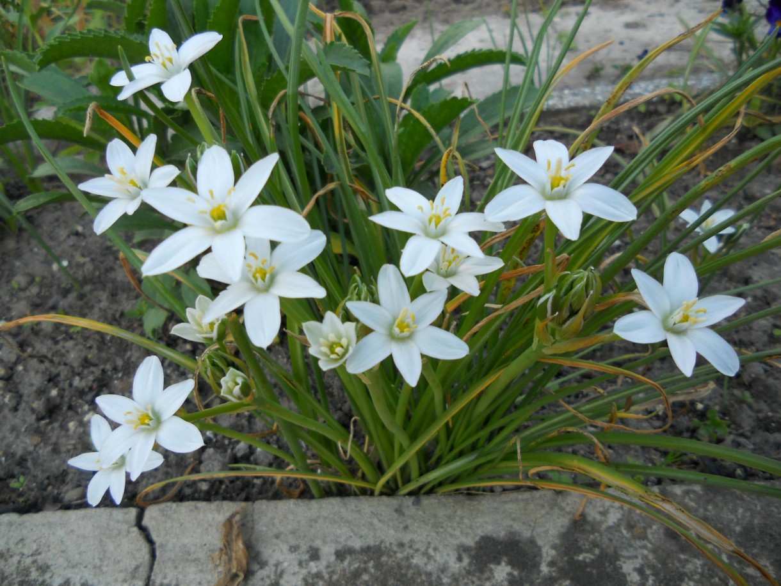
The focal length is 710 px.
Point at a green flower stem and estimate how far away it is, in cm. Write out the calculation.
Pixel: (272, 399)
Edges: (231, 315), (320, 496)
Apparent size = √((320 - 231)² + (496 - 315)²) = 202 px
Actual size ≈ 6.8 cm
Depth = focal length × actual size / apparent size = 710 × 6.8 / 202 = 23.9 cm
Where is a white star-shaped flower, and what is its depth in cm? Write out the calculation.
Pixel: (221, 215)
Edges: (141, 266), (301, 215)
Apparent size = √((301 - 141)² + (266 - 215)²) = 168 px
Actual size ≈ 4.6 cm
Depth = focal length × actual size / apparent size = 710 × 4.6 / 168 = 19.4 cm
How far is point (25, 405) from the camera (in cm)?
39.2
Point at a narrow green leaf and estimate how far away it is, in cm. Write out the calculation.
Pixel: (93, 47)
Edges: (40, 49), (146, 45)
Apparent size = √((146 - 40)² + (49 - 45)²) = 106 px
Actual size ≈ 4.8 cm
Depth = focal length × actual size / apparent size = 710 × 4.8 / 106 = 32.2 cm
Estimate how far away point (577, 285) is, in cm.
19.8
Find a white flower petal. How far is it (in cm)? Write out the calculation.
Pixel: (177, 250)
Edges: (141, 272), (208, 231)
Apparent size = √((208 - 141)² + (272 - 231)²) = 79 px
Actual size ≈ 2.1 cm
Depth = focal length × actual size / apparent size = 710 × 2.1 / 79 = 18.9 cm
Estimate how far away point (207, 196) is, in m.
0.20
